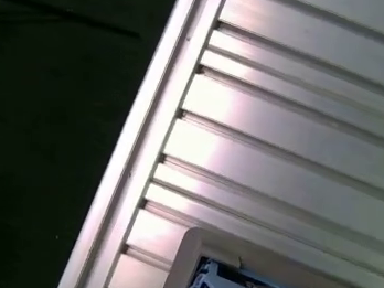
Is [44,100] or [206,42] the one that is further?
[44,100]

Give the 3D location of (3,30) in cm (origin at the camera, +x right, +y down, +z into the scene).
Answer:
(-50.4, -30.2, 123.6)

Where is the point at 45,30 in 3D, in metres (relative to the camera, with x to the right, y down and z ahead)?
(-0.389, -0.301, 1.225)

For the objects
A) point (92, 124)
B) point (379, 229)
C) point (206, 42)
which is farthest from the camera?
point (92, 124)

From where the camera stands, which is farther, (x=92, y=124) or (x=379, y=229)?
(x=92, y=124)

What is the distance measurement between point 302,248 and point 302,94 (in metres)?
0.125

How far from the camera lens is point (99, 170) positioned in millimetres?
1155

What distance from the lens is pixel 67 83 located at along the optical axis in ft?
3.932

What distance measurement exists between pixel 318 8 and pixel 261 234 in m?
0.190

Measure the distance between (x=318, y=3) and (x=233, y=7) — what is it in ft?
0.228

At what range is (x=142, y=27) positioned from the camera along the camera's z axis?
1.199 meters

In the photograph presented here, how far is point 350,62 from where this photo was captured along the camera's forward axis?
1.166ft

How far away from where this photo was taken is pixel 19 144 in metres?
1.188

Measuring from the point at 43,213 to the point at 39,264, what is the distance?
13.4 centimetres

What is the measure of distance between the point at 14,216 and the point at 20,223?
2.3cm

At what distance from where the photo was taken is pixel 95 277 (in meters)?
0.348

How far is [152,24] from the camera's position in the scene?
3.924 ft

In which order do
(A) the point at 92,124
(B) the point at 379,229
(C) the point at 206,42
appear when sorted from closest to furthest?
(B) the point at 379,229, (C) the point at 206,42, (A) the point at 92,124

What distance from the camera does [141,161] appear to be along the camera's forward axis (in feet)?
1.178

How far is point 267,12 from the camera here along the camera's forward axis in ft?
1.203

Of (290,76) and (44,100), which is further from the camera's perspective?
(44,100)

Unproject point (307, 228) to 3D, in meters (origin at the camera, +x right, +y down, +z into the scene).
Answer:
(0.093, 0.068, 0.341)
